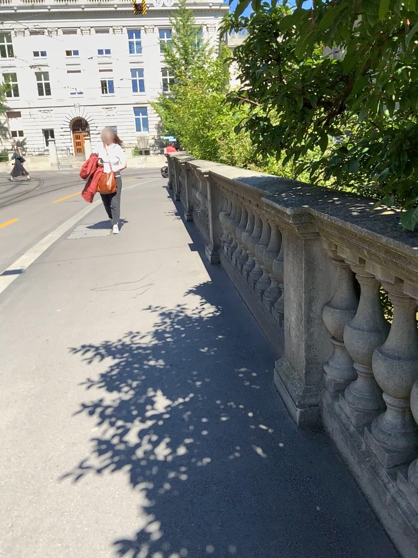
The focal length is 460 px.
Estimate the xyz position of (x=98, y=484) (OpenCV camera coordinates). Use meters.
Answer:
(-0.47, 0.87, 1.95)

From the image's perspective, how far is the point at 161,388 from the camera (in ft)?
8.76

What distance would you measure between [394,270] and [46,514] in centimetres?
158

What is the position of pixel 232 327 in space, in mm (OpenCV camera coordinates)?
(173, 372, 3479)

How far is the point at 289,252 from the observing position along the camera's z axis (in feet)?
7.24

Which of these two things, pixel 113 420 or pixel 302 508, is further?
pixel 113 420

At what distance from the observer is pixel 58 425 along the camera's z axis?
2385mm

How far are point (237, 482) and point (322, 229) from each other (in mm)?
1083

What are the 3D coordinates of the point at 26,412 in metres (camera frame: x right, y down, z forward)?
(-1.00, 0.73, 2.52)

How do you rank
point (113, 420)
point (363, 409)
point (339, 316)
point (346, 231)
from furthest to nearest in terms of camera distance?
point (113, 420) > point (339, 316) > point (363, 409) > point (346, 231)

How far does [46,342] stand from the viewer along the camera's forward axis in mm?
3414

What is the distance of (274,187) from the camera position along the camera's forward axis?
2566mm

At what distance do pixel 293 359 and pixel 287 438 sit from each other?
0.37 m

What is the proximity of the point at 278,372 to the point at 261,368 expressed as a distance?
38 centimetres

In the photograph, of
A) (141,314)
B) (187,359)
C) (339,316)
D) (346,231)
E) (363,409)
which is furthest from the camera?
(141,314)

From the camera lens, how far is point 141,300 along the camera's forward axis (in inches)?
165

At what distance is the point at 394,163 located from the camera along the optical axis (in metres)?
1.88

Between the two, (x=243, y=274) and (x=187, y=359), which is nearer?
(x=187, y=359)

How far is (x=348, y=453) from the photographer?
6.12ft

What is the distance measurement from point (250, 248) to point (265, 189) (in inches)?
43.2

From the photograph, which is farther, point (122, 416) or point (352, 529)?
point (122, 416)

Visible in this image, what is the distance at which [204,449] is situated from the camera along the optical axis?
212cm

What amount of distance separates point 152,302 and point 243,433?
2.09 meters
